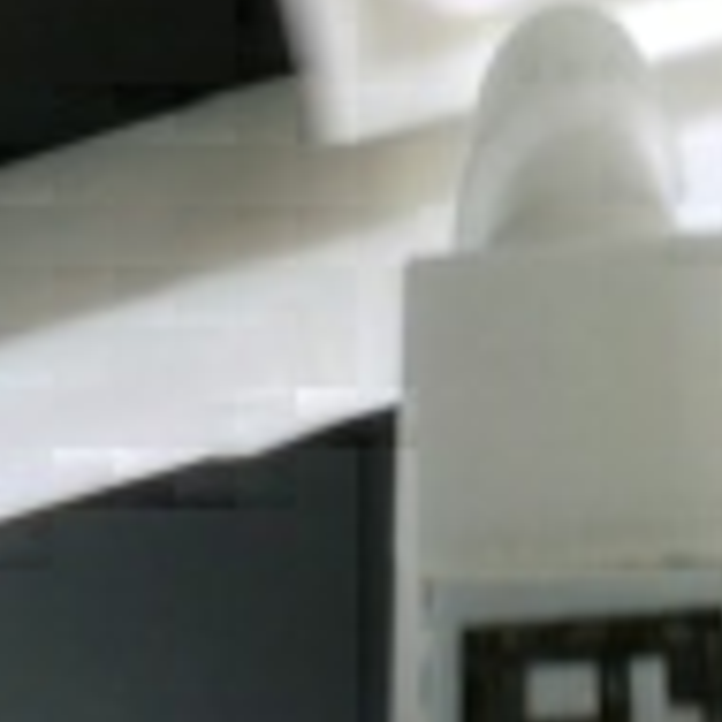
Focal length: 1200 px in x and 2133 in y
Please tell me the depth of the surface at column 216, row 383 as seen from the camera. No need to be exact.
=> 20 cm
How far back from the lens is the surface at column 110, row 216? No need to be exact.
=> 21 cm
What's farther from the viewpoint: the surface at column 57, row 573 or the surface at column 201, row 361?
=> the surface at column 57, row 573
What's the 3D distance the surface at column 155, row 239 to the surface at column 110, row 216? No need to be exact.
=> 1 cm
Say the depth of the surface at column 155, row 239. No need to be exact.
=> 20 cm
